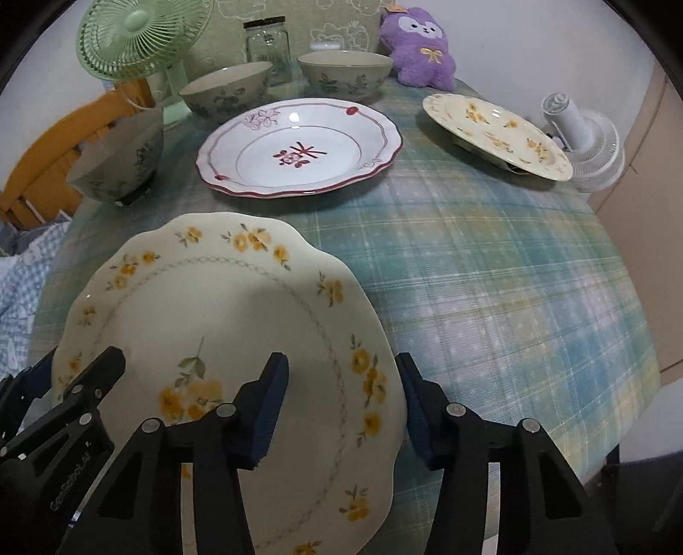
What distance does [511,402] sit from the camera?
121 mm

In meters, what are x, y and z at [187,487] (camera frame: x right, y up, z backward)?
(-0.080, -0.102, -0.092)

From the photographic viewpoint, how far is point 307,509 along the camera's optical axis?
0.09 metres

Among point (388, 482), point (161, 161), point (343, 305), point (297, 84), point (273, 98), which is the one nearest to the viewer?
point (388, 482)

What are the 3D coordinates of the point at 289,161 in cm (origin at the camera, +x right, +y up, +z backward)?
(-4.4, 11.5, -20.8)

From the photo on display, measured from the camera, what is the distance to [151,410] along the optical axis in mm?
111

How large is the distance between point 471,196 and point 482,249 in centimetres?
6.0

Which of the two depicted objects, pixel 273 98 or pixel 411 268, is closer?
pixel 411 268

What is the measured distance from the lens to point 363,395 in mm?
102

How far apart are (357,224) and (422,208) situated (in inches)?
2.16

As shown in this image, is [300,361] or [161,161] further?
[161,161]

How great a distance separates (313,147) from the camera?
21.8 cm

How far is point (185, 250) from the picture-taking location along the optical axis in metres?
0.14

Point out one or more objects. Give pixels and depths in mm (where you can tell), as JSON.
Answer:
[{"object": "smaller yellow-flowered plate", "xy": [495, 132], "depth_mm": 262}, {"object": "white fan", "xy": [588, 144]}]

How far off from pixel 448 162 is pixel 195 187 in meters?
0.24

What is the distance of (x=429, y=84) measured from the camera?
0.35 m

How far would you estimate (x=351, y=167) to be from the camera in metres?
0.20

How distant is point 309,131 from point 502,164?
7.98 inches
